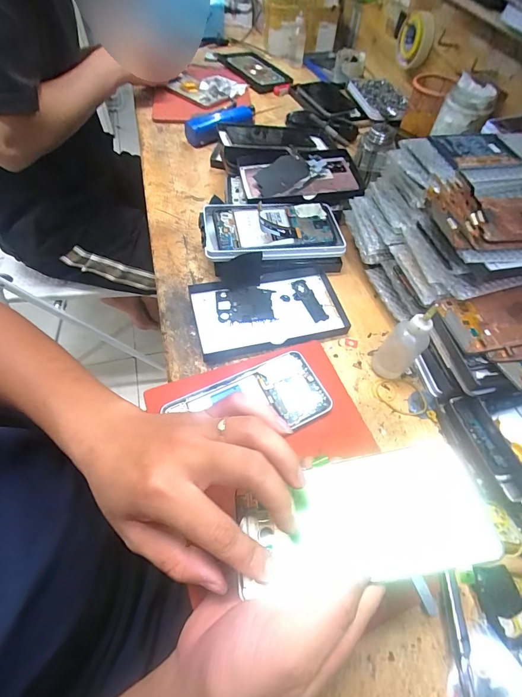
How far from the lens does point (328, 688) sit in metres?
0.239

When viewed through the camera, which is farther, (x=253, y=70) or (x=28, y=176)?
(x=253, y=70)

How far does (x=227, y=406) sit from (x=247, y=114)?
567 millimetres

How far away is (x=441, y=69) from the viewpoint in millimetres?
537

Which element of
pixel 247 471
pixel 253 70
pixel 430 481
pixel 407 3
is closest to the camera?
pixel 247 471

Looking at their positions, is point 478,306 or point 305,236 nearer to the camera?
point 478,306

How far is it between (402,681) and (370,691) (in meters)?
0.025

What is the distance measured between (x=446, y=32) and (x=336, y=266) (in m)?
0.378

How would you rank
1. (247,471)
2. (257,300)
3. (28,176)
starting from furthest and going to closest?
(28,176) → (257,300) → (247,471)

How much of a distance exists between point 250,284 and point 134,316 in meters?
0.784

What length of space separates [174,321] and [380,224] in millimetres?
272

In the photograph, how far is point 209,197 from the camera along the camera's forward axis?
1.704ft

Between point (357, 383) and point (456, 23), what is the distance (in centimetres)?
50.8

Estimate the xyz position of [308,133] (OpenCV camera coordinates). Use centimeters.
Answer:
(8.1, -36.7, 57.4)

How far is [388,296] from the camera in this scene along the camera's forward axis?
412 mm

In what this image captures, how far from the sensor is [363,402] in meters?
0.361

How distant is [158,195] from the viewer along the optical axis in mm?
516

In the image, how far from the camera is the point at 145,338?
115.6 centimetres

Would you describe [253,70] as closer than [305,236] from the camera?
No

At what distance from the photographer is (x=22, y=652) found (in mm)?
244

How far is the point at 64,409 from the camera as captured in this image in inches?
10.23

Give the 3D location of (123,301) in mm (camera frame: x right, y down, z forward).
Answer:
(-432, -148, 1051)

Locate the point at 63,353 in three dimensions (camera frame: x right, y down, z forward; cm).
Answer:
(-19.0, 0.5, 32.3)
